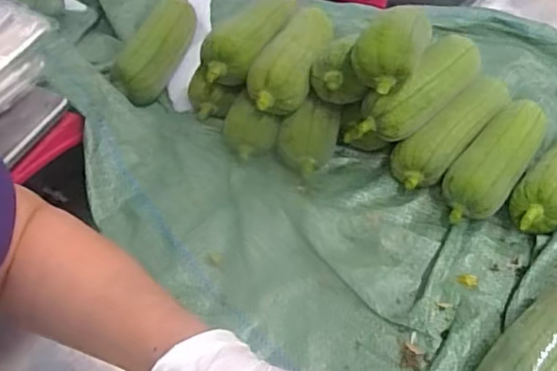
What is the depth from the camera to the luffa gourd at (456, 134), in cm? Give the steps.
Edge pixels: (500, 80), (398, 183)
Real size parallel to the image plane ≈ 16.7 cm
Apparent size = √((500 − 398)² + (183 − 80)²) = 145 px
Focal length ≈ 570 px
Depth = focal length × real size ÷ apparent size = 570 × 16.7 ÷ 145 = 65.6 cm
